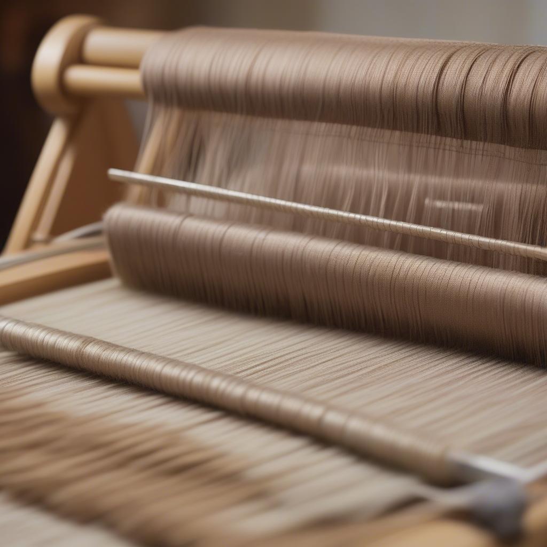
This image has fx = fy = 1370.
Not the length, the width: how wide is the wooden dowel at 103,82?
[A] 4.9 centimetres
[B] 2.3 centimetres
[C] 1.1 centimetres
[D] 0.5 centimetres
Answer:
[B]
